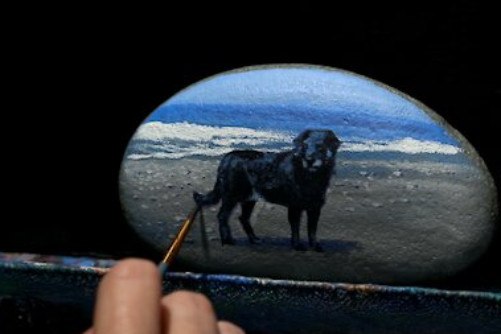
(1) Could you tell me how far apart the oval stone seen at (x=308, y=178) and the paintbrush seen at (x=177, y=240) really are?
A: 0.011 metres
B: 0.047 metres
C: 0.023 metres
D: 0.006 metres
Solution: B
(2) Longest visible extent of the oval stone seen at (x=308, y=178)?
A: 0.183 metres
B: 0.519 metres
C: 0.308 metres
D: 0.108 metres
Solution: D
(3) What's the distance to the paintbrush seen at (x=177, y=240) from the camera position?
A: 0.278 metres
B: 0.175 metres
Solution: A
